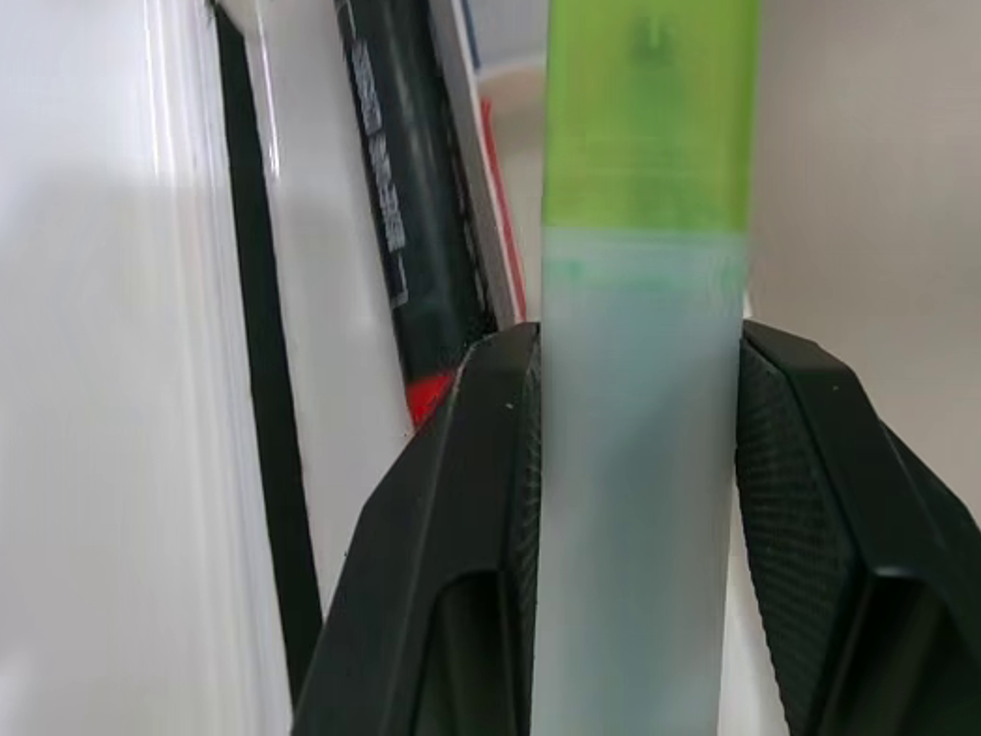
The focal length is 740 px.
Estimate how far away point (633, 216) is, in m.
0.089
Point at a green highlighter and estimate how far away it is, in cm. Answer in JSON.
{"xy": [650, 15], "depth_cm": 8.7}
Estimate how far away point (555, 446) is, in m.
0.092
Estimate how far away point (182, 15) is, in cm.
15.0
